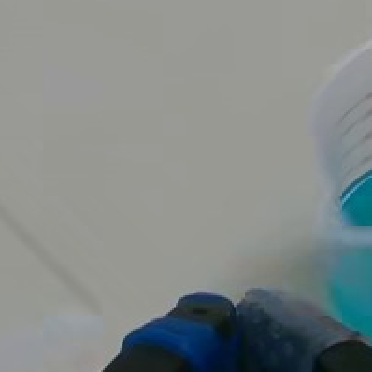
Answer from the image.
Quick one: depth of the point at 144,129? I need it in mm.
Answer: 345
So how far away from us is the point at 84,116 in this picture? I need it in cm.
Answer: 35.5
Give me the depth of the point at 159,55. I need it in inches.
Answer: 14.7
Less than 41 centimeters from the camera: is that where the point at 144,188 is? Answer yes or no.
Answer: Yes.
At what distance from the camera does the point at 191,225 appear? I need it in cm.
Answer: 30.9
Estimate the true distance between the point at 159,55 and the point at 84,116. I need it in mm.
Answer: 50
